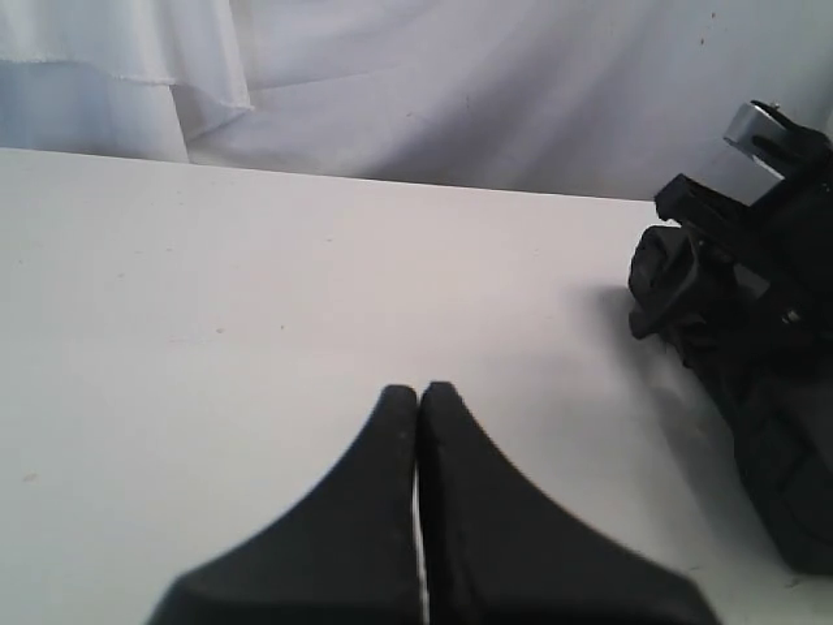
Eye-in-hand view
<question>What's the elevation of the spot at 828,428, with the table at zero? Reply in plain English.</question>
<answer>Its height is 63 millimeters.</answer>
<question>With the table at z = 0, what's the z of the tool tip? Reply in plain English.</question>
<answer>I'd estimate 188 millimeters.</answer>
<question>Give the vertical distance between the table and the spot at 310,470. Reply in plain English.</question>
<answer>Its height is 0 millimeters.</answer>
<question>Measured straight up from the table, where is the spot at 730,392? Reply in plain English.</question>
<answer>Its height is 31 millimeters.</answer>
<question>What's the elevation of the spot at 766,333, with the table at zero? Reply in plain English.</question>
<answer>Its height is 74 millimeters.</answer>
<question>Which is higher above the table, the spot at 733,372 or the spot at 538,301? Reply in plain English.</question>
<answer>It's the spot at 733,372.</answer>
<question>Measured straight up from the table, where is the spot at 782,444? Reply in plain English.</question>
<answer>It's 43 millimeters up.</answer>
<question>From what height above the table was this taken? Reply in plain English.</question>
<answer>The camera is at 278 millimeters.</answer>
